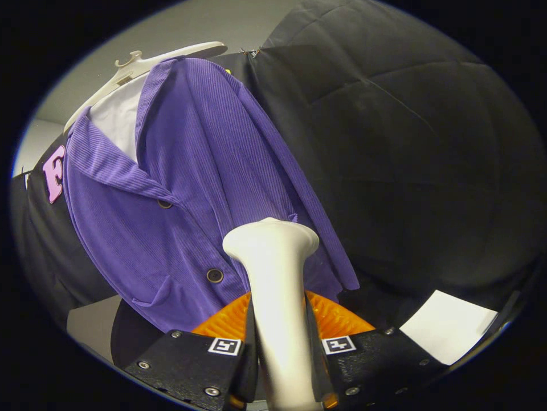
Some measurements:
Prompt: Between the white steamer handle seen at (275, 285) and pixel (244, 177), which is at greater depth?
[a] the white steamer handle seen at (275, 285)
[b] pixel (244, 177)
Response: b

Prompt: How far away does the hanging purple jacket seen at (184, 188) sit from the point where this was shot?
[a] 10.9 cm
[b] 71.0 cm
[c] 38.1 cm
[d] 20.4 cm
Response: d

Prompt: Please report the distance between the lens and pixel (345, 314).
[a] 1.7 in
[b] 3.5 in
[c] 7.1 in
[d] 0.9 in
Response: b

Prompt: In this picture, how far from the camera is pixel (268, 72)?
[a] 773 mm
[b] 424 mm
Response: a

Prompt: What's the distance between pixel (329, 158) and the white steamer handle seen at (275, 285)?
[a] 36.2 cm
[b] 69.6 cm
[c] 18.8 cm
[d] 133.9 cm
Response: b

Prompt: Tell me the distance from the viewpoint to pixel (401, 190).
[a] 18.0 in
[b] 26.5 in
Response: a

